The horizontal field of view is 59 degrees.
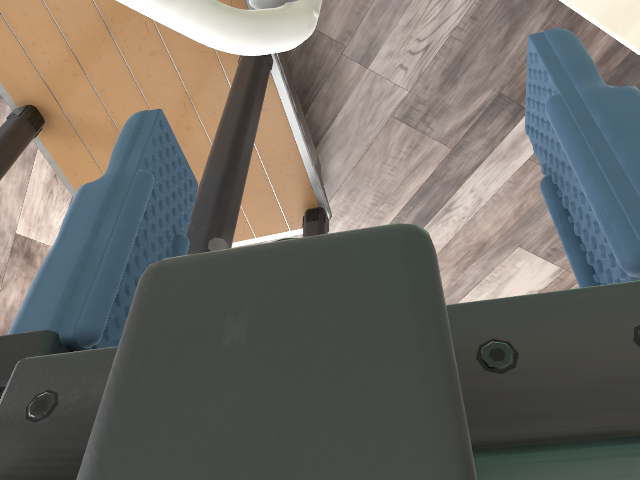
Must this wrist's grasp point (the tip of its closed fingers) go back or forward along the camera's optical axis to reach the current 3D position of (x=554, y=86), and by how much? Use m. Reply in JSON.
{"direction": "back", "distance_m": 0.034}

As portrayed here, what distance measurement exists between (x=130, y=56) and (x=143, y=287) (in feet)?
3.801

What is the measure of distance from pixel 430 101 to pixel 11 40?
874 millimetres

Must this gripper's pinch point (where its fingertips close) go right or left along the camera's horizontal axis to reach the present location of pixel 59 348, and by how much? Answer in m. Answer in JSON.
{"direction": "left", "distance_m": 0.053}

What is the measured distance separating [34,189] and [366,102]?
2.964 ft

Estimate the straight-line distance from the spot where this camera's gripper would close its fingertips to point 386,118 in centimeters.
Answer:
121.2

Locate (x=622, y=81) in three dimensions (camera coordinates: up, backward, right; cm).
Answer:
(35.1, -125.3, 67.0)

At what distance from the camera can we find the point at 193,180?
6.53 inches

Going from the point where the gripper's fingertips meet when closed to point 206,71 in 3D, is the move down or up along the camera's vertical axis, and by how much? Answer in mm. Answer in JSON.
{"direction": "up", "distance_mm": 299}

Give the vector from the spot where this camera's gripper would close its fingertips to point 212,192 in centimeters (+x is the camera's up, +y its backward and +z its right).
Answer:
(2.7, -56.0, -14.3)

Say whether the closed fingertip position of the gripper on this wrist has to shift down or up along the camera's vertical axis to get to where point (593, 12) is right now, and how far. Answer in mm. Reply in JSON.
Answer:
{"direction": "up", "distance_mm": 106}

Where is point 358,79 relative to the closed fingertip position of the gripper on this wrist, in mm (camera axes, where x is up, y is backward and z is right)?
(326, -1114, 79)

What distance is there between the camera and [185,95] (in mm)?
1153

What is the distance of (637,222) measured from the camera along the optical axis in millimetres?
90

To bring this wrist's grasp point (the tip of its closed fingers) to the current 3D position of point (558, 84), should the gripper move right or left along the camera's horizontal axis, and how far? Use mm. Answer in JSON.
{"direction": "right", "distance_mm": 44}

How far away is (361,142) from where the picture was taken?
1375 mm

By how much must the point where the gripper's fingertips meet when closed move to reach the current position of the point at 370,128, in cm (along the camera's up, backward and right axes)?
(23.2, -119.5, 11.4)

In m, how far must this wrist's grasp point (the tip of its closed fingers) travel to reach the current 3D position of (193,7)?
0.169

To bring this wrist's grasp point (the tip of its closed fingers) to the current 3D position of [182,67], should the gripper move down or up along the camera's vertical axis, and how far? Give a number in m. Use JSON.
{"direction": "up", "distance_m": 0.306}

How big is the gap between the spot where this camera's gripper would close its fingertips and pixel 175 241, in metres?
0.056
